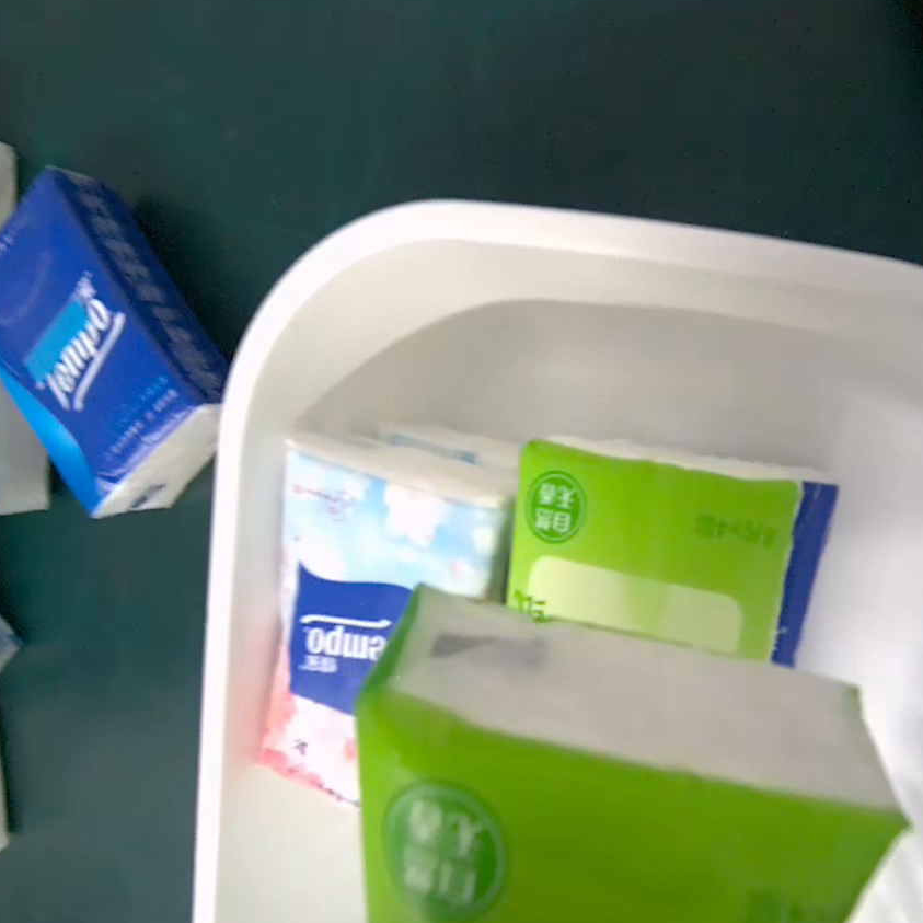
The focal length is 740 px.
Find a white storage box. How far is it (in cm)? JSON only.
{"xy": [503, 276], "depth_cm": 15.1}
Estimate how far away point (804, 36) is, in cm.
17.2
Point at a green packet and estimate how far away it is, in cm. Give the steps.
Pixel: (634, 823)
Edge pixels: (367, 902), (856, 902)
Apparent size = 856 - 367 = 489 px
Real size ≈ 4.2 cm
Distance = focal length * real size / apparent size = 740 * 4.2 / 489 = 6.4 cm
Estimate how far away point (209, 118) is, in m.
0.221
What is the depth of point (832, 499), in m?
0.166
